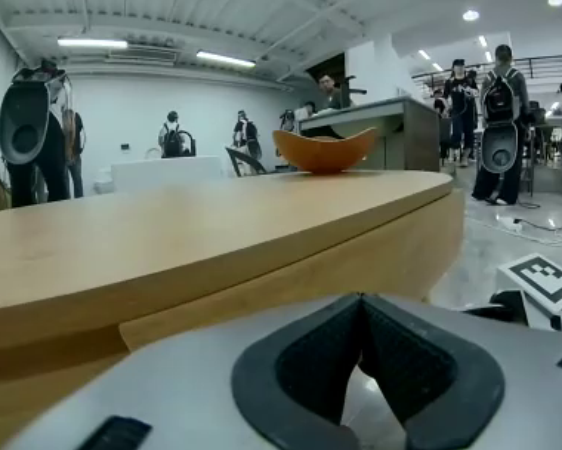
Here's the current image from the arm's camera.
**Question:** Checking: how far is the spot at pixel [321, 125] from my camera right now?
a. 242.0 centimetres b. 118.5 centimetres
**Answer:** b. 118.5 centimetres

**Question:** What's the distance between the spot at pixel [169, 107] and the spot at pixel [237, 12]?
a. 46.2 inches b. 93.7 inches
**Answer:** b. 93.7 inches

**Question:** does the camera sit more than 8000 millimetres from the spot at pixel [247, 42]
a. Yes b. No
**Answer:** b. No

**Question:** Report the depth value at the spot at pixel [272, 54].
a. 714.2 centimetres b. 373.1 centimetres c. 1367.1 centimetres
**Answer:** b. 373.1 centimetres

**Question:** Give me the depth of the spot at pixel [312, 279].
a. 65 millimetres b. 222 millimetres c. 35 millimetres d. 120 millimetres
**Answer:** d. 120 millimetres

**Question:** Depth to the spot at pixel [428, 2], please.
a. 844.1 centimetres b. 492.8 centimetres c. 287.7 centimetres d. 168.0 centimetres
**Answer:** d. 168.0 centimetres

